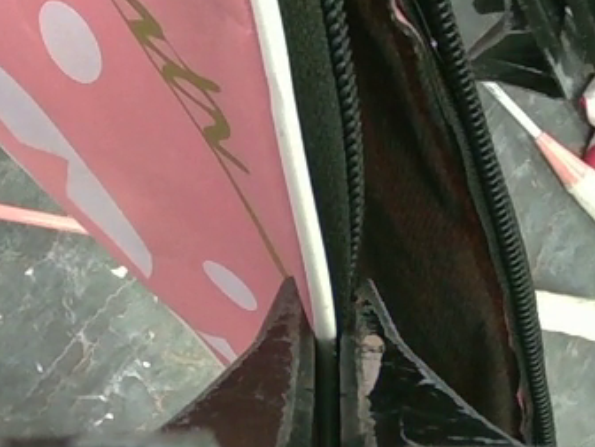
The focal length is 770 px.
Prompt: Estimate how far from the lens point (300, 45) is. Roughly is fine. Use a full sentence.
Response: The estimated depth of point (300, 45) from the camera is 9 centimeters.

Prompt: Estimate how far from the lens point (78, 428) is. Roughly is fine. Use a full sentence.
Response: The estimated depth of point (78, 428) from the camera is 40 centimeters.

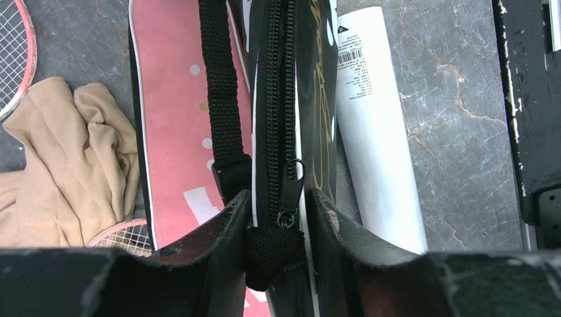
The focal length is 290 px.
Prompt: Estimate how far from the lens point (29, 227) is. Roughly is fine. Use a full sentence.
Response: The estimated depth of point (29, 227) from the camera is 33 centimeters.

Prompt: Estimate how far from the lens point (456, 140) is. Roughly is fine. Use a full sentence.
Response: The estimated depth of point (456, 140) from the camera is 34 centimeters.

